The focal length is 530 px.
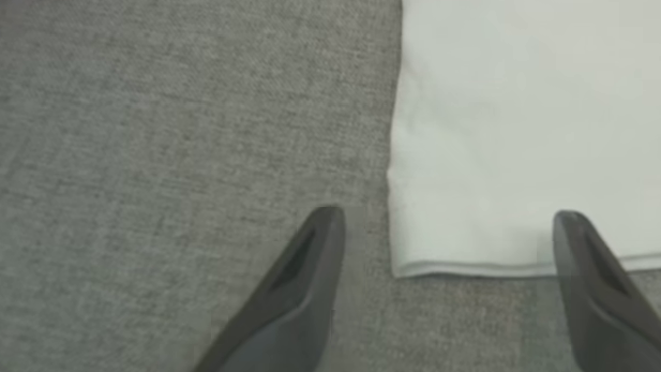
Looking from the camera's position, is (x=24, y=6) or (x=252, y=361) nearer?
(x=252, y=361)

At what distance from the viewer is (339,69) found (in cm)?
12.7

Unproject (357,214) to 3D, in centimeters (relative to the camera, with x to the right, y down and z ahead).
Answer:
(0.6, 0.6, 11.1)

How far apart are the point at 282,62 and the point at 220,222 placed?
0.136ft

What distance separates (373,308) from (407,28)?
7.0 centimetres

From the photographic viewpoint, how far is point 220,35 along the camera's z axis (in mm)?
134

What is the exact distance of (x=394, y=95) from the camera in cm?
12.4

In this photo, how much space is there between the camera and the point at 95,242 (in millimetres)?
114

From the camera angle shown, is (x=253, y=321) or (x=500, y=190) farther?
(x=500, y=190)

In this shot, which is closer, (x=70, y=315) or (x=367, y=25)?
(x=70, y=315)

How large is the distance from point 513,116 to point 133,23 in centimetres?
9.4

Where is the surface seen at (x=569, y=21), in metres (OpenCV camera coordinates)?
(0.062, -0.043, 0.130)

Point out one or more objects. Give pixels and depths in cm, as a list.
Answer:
- white panel (604, 119): 11.6 cm

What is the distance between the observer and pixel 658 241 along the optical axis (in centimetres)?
10.2

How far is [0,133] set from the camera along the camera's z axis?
0.13 m

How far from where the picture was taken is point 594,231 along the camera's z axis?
0.289ft

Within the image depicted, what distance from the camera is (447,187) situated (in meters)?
0.11

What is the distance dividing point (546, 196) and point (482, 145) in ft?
0.06
